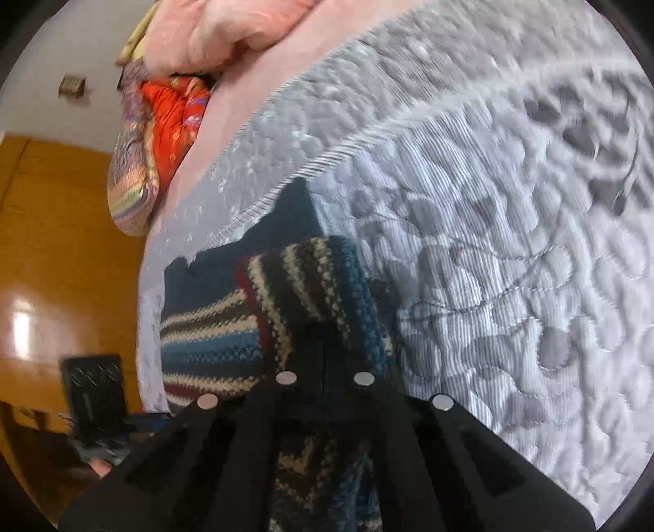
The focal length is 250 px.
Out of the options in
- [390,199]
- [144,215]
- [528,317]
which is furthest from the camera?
[144,215]

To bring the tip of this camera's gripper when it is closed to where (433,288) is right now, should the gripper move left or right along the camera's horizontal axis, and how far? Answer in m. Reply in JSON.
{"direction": "right", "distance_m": 0.054}

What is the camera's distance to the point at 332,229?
0.177m

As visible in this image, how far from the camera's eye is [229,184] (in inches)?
12.34

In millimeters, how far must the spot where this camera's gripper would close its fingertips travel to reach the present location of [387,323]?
34

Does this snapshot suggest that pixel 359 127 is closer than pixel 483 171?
No

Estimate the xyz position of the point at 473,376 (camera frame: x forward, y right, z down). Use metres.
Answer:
(0.101, 0.072, 0.053)

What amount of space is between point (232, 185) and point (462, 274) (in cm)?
29.8

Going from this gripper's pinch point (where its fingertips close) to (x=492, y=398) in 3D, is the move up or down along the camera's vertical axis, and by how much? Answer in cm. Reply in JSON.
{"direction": "down", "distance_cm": 2.8}

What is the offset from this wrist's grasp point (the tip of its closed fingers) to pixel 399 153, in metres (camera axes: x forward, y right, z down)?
(0.020, 0.046, -0.114)

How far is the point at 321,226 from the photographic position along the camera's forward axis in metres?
0.178

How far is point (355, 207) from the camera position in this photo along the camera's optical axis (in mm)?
167

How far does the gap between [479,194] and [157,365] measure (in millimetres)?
716

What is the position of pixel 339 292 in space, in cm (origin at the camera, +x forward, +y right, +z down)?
(12.3, 0.5, 1.1)

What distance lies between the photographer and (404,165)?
14.6 cm

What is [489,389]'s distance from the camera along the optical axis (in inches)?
3.72

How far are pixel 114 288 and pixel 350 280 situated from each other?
2124 mm

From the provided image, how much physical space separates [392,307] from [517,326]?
0.232 feet

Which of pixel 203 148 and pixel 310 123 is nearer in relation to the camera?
pixel 310 123

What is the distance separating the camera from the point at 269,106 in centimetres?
28.2

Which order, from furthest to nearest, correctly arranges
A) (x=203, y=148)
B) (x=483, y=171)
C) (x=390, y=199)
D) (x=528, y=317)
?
(x=203, y=148), (x=390, y=199), (x=483, y=171), (x=528, y=317)

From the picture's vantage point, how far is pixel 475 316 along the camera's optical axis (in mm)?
107

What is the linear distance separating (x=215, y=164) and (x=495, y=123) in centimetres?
40.8

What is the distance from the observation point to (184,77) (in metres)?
0.496

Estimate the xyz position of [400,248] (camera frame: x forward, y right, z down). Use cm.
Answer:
(14.0, 4.1, -1.2)

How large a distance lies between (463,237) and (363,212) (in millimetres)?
69
